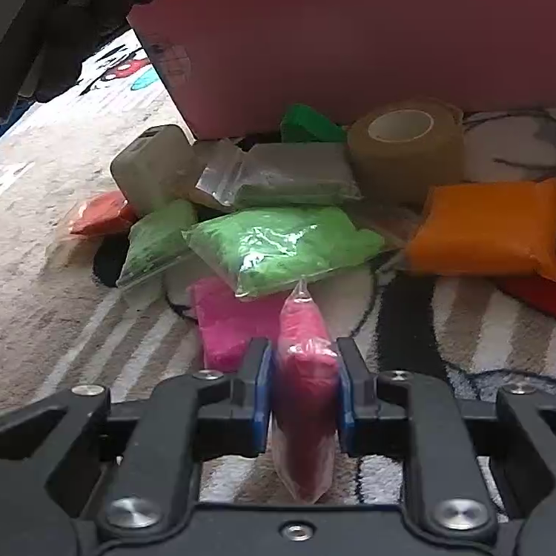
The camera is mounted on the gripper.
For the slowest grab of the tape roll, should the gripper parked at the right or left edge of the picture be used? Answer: left
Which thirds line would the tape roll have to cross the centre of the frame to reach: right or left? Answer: left
